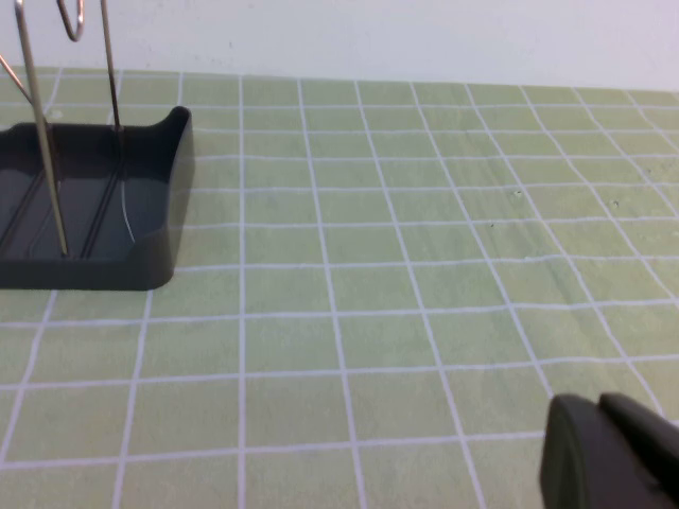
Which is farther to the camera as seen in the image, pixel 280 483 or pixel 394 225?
pixel 394 225

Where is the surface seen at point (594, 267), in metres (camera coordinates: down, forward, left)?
(0.000, 0.403, -0.160)

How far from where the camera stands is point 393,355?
0.334m

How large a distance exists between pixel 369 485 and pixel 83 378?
0.143m

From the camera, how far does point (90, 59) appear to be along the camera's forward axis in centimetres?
54.0

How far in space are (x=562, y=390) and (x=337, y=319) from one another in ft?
0.396

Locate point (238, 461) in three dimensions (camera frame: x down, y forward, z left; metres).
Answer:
(0.084, 0.281, 0.043)

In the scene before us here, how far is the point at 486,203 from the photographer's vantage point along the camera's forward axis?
44.5 cm

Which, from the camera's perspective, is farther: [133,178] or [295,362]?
[133,178]

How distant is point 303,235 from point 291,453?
154 millimetres

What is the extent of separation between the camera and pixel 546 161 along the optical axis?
0.493 m

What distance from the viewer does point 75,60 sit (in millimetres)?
540

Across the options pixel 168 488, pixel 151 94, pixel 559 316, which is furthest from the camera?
pixel 151 94

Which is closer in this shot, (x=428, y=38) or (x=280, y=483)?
(x=280, y=483)

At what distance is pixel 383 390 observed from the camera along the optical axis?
317mm

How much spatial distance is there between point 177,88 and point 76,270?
0.763ft

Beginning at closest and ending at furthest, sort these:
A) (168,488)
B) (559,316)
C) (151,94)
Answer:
(168,488) → (559,316) → (151,94)

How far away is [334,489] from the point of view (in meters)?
0.276

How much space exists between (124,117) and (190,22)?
0.329ft

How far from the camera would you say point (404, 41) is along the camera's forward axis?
1.798 ft

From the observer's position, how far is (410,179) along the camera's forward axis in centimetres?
45.8

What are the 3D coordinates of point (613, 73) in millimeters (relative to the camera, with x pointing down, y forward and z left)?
(-176, 586, -249)

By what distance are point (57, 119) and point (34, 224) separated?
12.3cm
